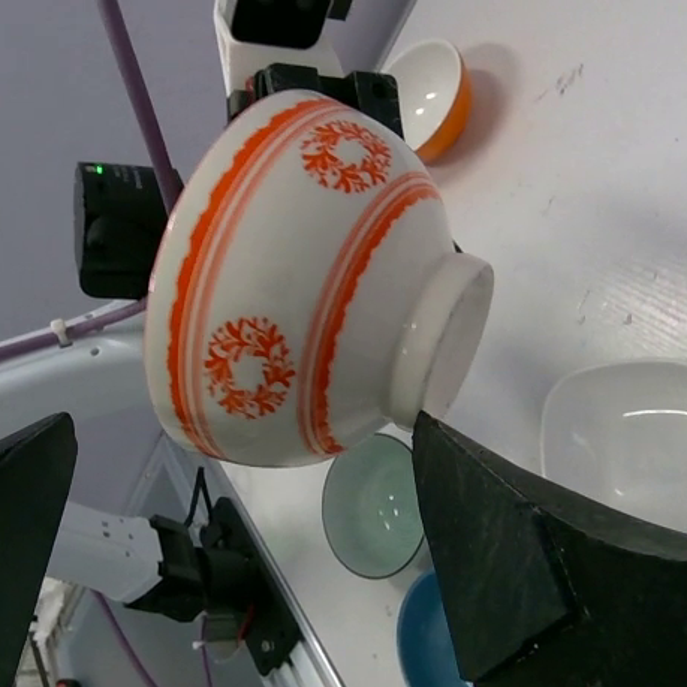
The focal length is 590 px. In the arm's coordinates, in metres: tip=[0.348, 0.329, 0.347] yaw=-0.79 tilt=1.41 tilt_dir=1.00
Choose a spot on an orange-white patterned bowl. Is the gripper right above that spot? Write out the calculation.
Orange-white patterned bowl: pixel (318, 313)
Where the gripper would land: (239, 429)
Error right in the picture ≈ 0.033 m
Error up in the picture ≈ 0.018 m
Picture right, in the arm's axes = (cos(yaw), sin(yaw)) = (cos(-0.79), sin(-0.79)) = (0.704, -0.710)
Picture up, in the arm's axes = (-sin(yaw), cos(yaw)) = (0.710, 0.704)
Move = error right × picture right + error up × picture up = 0.033 × (0.704, -0.710) + 0.018 × (0.710, 0.704) = (0.036, -0.011) m
Target = tip + move = (0.348, 0.329) + (0.036, -0.011) = (0.384, 0.318) m
Length of the move = √(0.036² + (-0.011)²) = 0.038 m
Lined up (within 0.02 m)? 0.038 ≥ 0.02, so no
